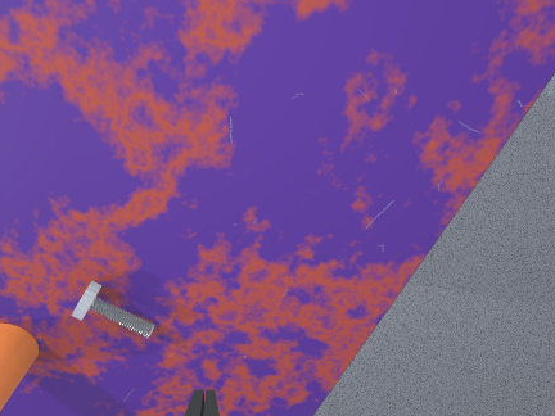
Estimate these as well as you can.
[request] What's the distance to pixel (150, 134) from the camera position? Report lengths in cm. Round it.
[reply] 15
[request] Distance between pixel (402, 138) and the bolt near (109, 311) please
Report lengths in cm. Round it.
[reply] 16
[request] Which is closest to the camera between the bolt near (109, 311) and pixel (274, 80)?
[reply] pixel (274, 80)
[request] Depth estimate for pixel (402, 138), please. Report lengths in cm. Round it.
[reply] 16
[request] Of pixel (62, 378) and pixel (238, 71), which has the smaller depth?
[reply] pixel (238, 71)
